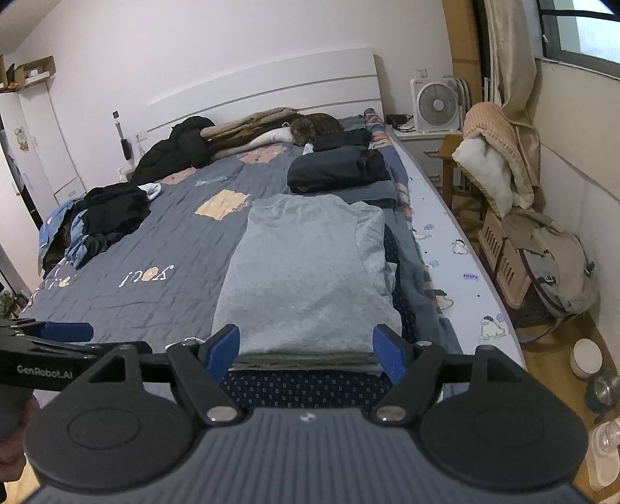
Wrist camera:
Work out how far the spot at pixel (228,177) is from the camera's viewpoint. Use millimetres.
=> 1054 mm.
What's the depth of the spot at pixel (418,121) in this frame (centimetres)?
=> 133.1 cm.
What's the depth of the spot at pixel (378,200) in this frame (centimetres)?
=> 69.9 cm.
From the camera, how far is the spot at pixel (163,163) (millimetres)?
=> 1422 mm.
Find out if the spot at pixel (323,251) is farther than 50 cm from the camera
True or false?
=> False.
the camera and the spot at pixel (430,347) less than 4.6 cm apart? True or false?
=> False.
